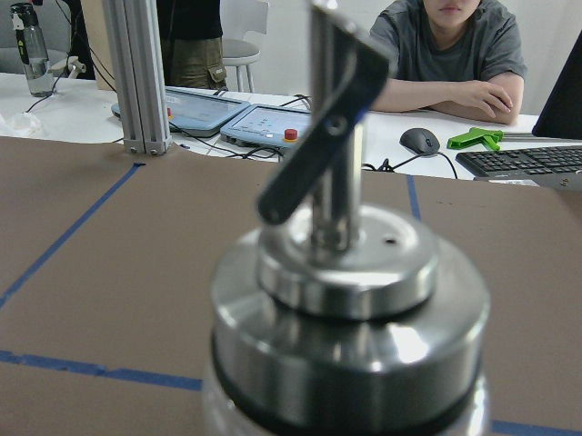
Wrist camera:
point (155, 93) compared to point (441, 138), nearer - Point (155, 93)
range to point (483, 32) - 115.3 cm
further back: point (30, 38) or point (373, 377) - Point (30, 38)
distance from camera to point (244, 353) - 15.6 cm
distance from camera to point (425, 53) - 120.8 cm
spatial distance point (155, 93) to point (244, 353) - 51.8 cm
